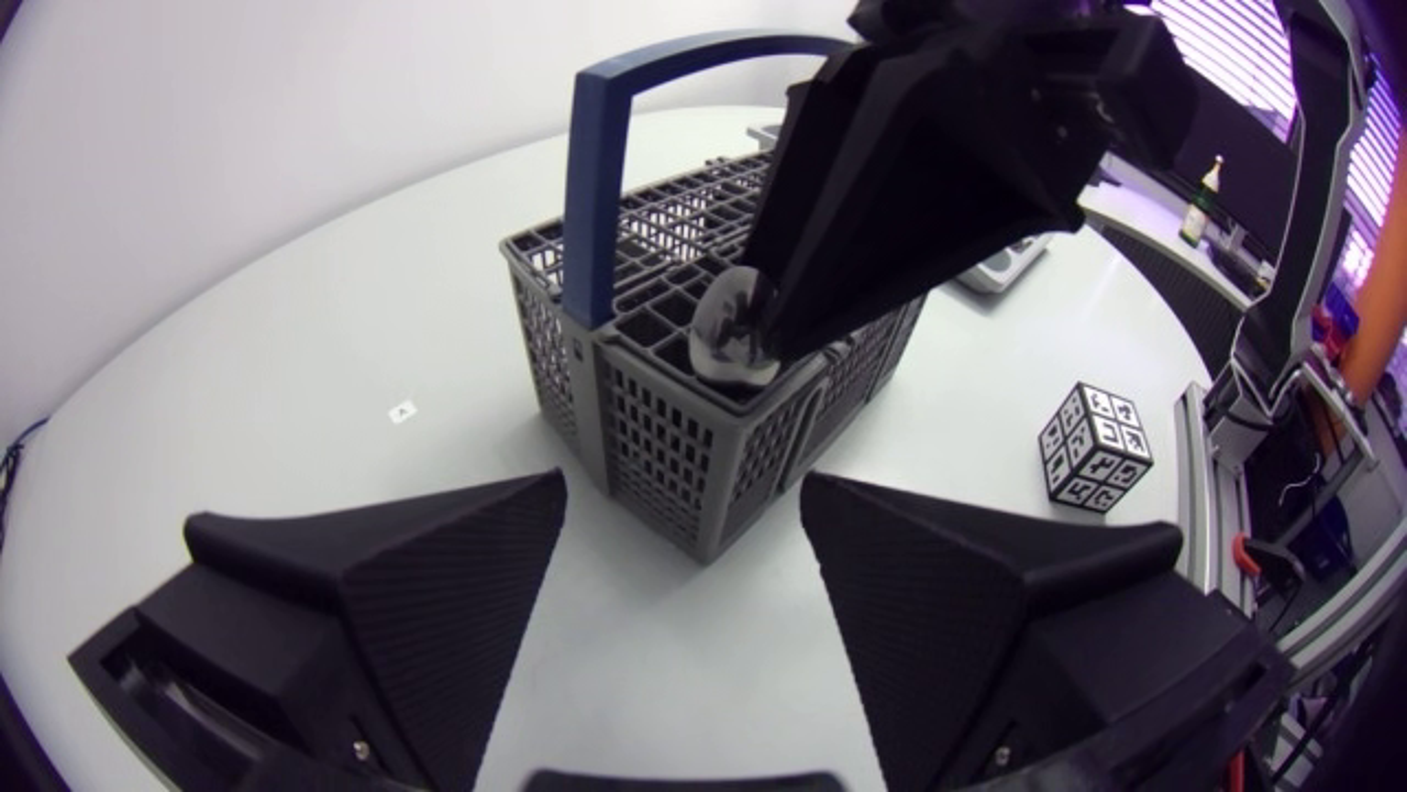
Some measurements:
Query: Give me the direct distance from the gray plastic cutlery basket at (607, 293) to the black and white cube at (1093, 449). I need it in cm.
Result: 29.6 cm.
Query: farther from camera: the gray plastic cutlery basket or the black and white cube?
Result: The black and white cube.
